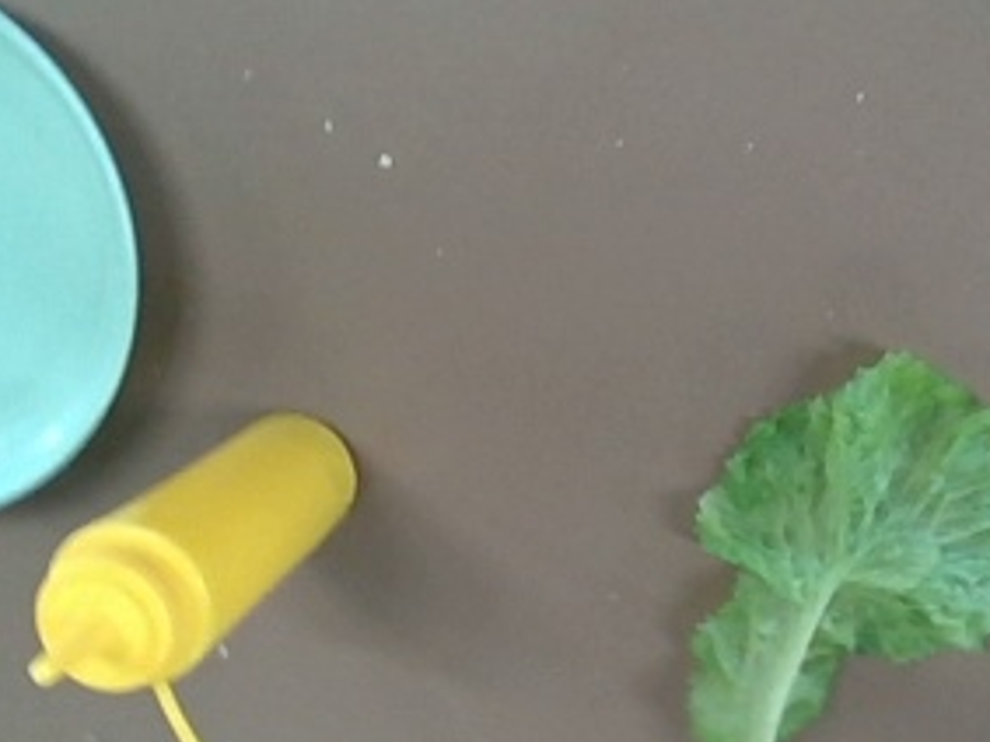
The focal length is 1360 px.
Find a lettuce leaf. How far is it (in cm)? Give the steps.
Position in the image: (879, 512)
Edges: (746, 436), (907, 661)
Apparent size = sqrt((907 - 746)^2 + (661 - 436)^2) = 277 px
Physical size: about 10.4 cm
Depth = focal length * physical size / apparent size = 1360 * 10.4 / 277 = 51.1 cm
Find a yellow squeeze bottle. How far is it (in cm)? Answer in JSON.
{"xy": [141, 593], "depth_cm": 35.6}
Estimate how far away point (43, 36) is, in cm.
46.8
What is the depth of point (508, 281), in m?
0.477
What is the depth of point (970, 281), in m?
0.464
